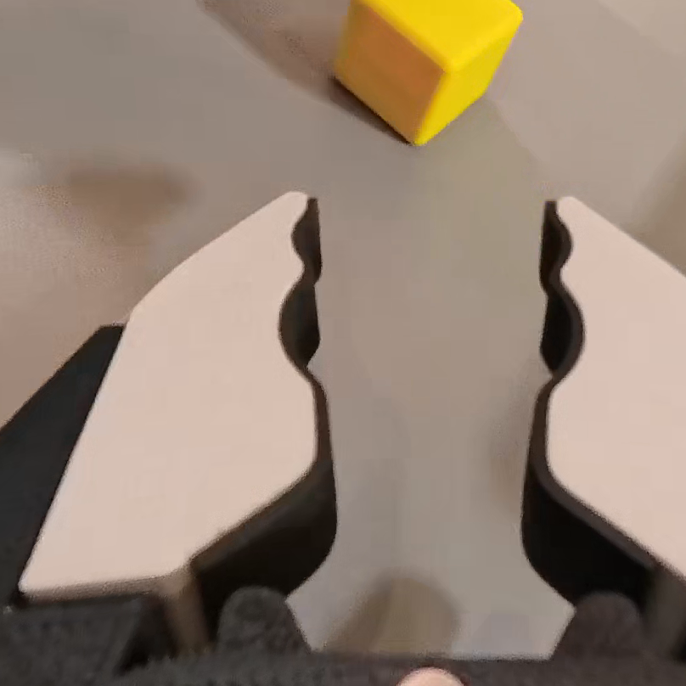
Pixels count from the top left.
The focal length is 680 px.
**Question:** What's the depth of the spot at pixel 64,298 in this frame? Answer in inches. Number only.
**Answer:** 7.4

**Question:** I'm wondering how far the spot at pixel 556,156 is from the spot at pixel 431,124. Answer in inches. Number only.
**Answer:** 2.2

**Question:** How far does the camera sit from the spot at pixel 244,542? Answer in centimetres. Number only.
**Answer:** 7.2

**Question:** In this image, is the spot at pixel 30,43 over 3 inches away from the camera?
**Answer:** Yep.

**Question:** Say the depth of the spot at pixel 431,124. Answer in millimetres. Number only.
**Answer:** 211

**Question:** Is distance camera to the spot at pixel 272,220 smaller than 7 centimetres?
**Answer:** Nope.

